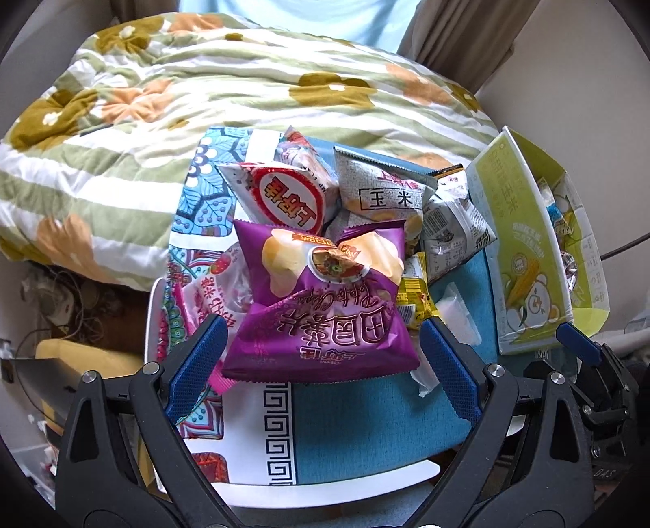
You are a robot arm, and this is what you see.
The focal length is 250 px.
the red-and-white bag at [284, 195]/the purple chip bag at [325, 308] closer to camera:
The purple chip bag
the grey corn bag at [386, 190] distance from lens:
211 millimeters
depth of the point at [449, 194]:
251 millimeters
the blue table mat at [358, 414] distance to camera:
213 millimeters
